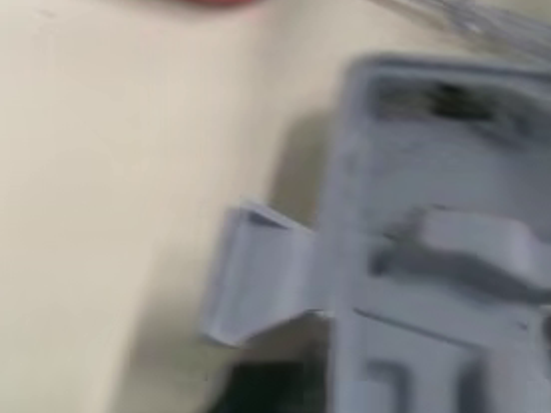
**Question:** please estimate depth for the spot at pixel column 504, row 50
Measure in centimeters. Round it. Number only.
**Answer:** 27

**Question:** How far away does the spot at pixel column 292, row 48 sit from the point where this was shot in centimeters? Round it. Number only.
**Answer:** 28

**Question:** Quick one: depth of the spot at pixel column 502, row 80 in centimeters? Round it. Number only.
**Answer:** 24

